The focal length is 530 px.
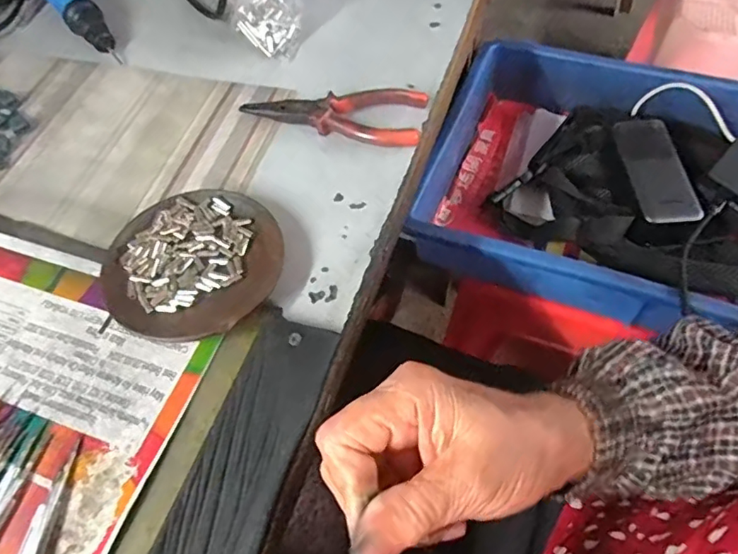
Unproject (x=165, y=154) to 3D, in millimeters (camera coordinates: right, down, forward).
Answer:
(-161, -97, 420)

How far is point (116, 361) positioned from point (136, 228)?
0.092 metres

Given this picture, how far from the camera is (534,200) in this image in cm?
56.4

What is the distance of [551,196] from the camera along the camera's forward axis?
552 mm

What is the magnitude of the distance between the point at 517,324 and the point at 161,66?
0.430 meters

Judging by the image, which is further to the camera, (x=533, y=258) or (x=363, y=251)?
(x=533, y=258)

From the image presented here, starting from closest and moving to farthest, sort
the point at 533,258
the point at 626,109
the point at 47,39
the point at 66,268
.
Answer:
the point at 66,268
the point at 533,258
the point at 47,39
the point at 626,109

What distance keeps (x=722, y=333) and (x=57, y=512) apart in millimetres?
378

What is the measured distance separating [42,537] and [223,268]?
173mm

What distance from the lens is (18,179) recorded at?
41.3cm

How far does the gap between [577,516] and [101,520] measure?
28.8 centimetres

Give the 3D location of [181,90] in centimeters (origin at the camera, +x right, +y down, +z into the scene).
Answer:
(-16.3, -16.2, 46.3)

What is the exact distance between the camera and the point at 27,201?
40.0 cm

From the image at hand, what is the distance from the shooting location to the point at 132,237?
0.358 meters

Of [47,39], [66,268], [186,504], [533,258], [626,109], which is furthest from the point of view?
[626,109]

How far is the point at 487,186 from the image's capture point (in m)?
0.597

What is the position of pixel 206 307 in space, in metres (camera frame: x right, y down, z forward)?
(-0.100, 0.019, 0.330)

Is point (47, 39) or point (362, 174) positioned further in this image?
point (47, 39)

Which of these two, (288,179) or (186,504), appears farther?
(288,179)

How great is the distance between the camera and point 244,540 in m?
0.260

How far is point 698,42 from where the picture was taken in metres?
0.759

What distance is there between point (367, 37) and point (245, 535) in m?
0.422

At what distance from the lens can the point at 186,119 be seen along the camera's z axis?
1.447ft
